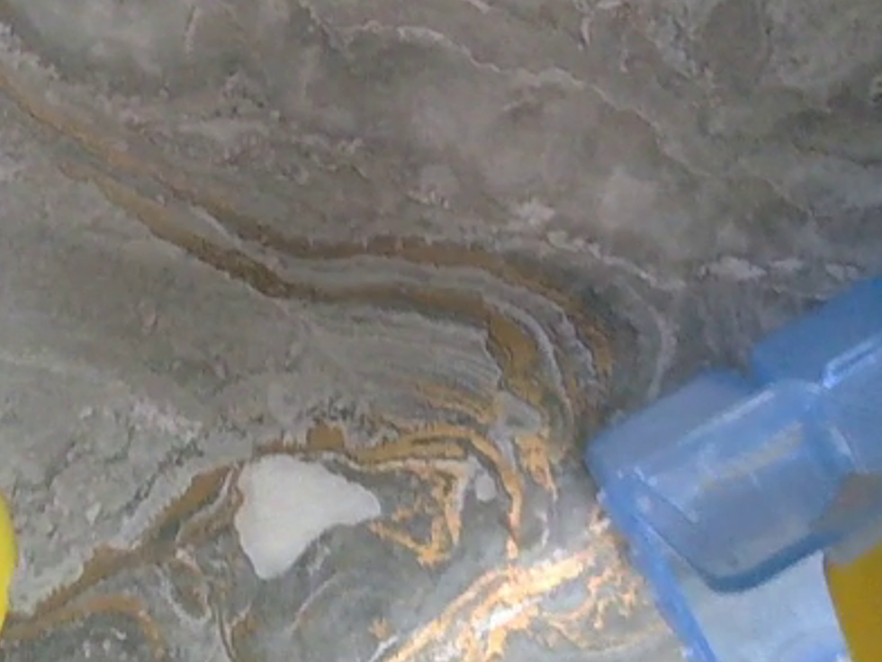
The camera sees the small white fleck at a depth of 13cm.
Measured across, the small white fleck comes to 2cm.
